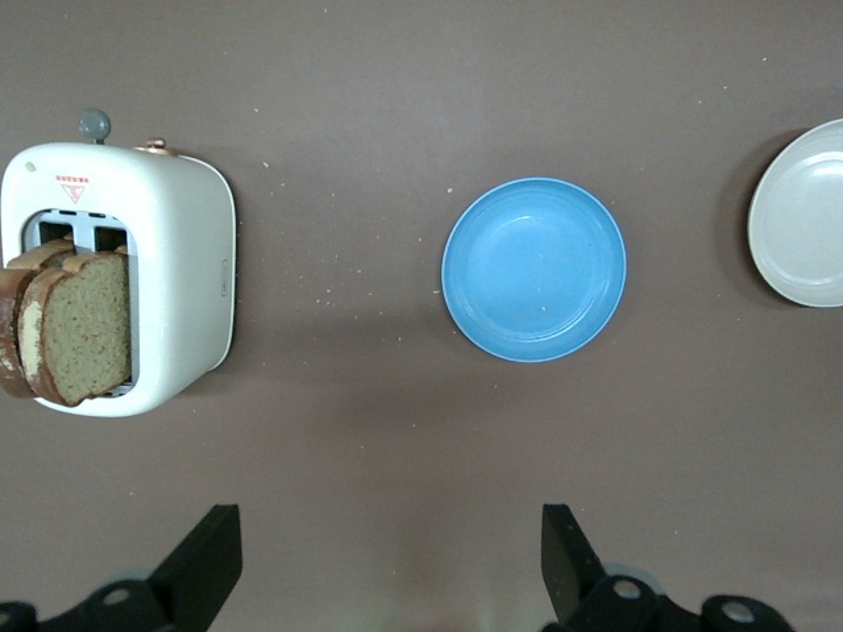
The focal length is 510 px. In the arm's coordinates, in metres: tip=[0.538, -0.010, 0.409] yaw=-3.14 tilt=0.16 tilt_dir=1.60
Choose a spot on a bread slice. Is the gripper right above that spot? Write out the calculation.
Bread slice: at (74, 339)
Spot straight below the gripper: (414, 284)
Gap right in the picture ≈ -0.243 m
Gap up in the picture ≈ 0.002 m
Picture right, in the arm's axes = (cos(yaw), sin(yaw)) = (cos(-3.14), sin(-3.14)) = (-1.000, -0.002)
Picture up, in the arm's axes = (-sin(yaw), cos(yaw)) = (0.002, -1.000)
Move = gap right * picture right + gap up * picture up = -0.243 * (-1.000, -0.002) + 0.002 * (0.002, -1.000) = (0.243, -0.002) m
New position = tip + move = (0.538, -0.010) + (0.243, -0.002) = (0.781, -0.012) m
Length of the move = sqrt(0.243^2 + (-0.002)^2) = 0.243 m
Lined up (within 0.02 m)? 0.243 >= 0.02, so no
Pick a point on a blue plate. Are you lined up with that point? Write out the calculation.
Blue plate: at (534, 262)
Spot straight below the gripper: (414, 284)
Gap right in the picture ≈ 0.131 m
Gap up in the picture ≈ 0.023 m
Picture right, in the arm's axes = (cos(yaw), sin(yaw)) = (cos(-3.14), sin(-3.14)) = (-1.000, -0.002)
Picture up, in the arm's axes = (-sin(yaw), cos(yaw)) = (0.002, -1.000)
Move = gap right * picture right + gap up * picture up = 0.131 * (-1.000, -0.002) + 0.023 * (0.002, -1.000) = (-0.131, -0.023) m
New position = tip + move = (0.538, -0.010) + (-0.131, -0.023) = (0.407, -0.033) m
Length of the move = sqrt((-0.131)^2 + (-0.023)^2) = 0.133 m
Lined up (within 0.02 m)? 0.133 >= 0.02, so no
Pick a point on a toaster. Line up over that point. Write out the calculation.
Toaster: at (160, 203)
Spot straight below the gripper: (414, 284)
Gap right in the picture ≈ -0.195 m
Gap up in the picture ≈ 0.095 m
Picture right, in the arm's axes = (cos(yaw), sin(yaw)) = (cos(-3.14), sin(-3.14)) = (-1.000, -0.002)
Picture up, in the arm's axes = (-sin(yaw), cos(yaw)) = (0.002, -1.000)
Move = gap right * picture right + gap up * picture up = -0.195 * (-1.000, -0.002) + 0.095 * (0.002, -1.000) = (0.195, -0.095) m
New position = tip + move = (0.538, -0.010) + (0.195, -0.095) = (0.733, -0.105) m
Length of the move = sqrt(0.195^2 + (-0.095)^2) = 0.217 m
Lined up before moving (within 0.02 m)? 0.217 >= 0.02, so no
